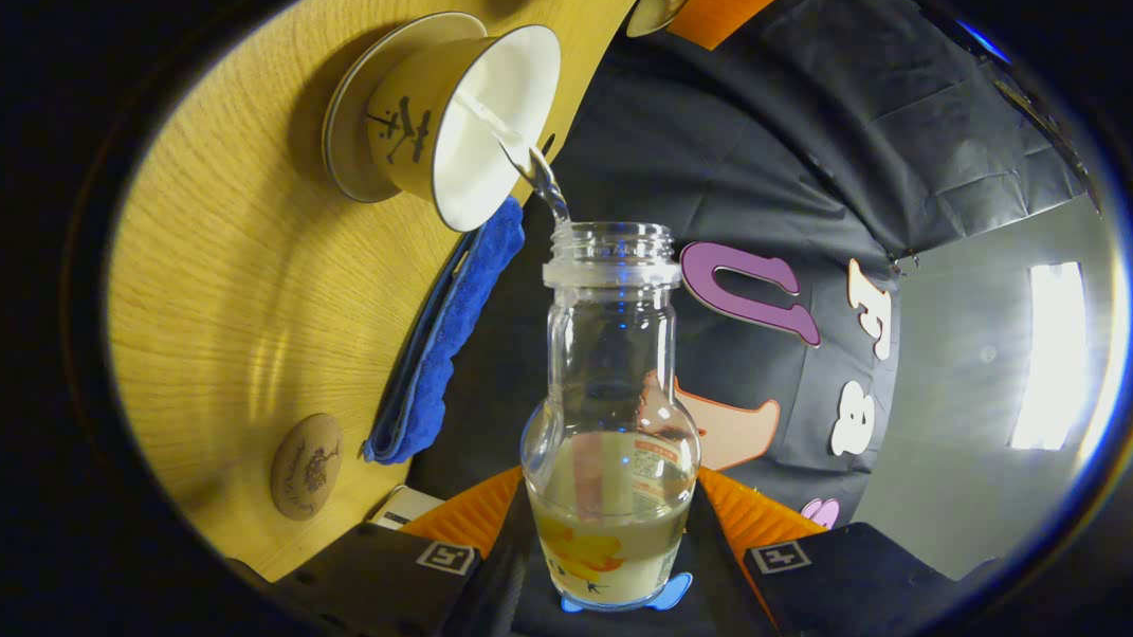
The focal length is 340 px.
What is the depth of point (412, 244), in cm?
23.0
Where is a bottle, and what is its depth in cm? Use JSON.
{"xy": [611, 436], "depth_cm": 9.3}
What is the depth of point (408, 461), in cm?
43.9
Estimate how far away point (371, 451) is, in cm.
23.3
